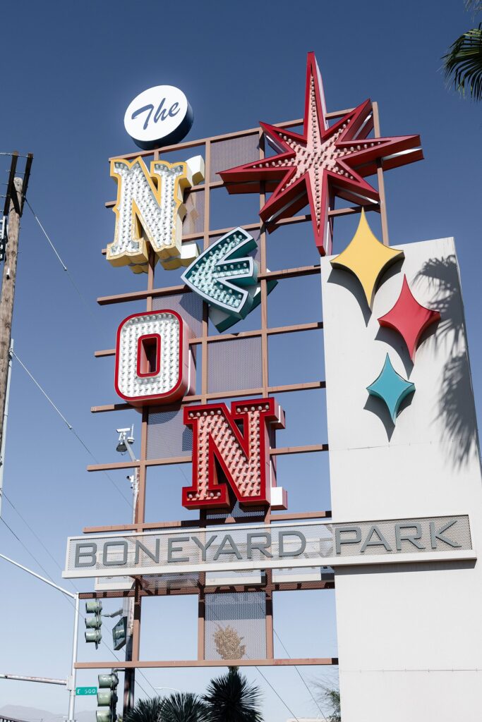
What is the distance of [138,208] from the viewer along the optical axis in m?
27.0

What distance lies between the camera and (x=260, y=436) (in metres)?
22.2

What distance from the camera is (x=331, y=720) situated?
143 feet

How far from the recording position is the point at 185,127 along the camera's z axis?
2819cm

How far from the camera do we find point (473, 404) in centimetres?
2041

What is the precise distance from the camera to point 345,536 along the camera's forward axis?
19953 mm

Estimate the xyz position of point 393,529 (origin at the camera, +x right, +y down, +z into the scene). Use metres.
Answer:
(3.43, 3.79, 19.69)

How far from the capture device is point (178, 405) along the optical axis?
79.0 ft

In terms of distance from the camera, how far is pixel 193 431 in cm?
2298

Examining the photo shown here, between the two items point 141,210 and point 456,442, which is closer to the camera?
point 456,442

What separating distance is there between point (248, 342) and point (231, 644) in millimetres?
8032

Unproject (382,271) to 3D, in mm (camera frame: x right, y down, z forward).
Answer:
(3625, -2311, 22484)

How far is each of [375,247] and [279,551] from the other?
27.0 feet

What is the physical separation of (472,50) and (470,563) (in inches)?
452

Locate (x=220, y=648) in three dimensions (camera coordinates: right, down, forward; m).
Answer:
(-0.48, 6.81, 20.72)

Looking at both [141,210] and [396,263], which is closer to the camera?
[396,263]

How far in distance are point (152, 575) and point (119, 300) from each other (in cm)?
870

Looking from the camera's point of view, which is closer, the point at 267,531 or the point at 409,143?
the point at 267,531

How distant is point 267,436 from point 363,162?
8647 mm

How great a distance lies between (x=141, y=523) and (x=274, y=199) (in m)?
9.85

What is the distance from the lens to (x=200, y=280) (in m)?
25.0
